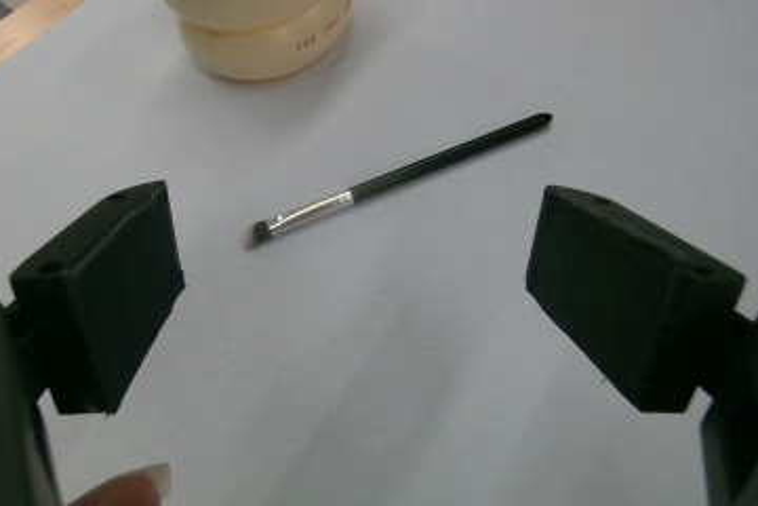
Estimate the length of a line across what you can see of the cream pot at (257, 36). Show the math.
True size ≈ 8.5 cm
Edges: (184, 41), (337, 41)
Apparent size = 337 - 184 = 153 px
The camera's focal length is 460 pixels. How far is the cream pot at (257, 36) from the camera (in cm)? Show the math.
Distance = focal length · true size / apparent size = 460 · 8.5 / 153 = 25.6 cm
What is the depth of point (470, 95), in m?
0.232
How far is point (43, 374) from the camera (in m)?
0.072
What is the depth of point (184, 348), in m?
0.192
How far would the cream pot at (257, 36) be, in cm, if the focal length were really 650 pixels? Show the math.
Distance = focal length · true size / apparent size = 650 · 8.5 / 153 = 36.1 cm
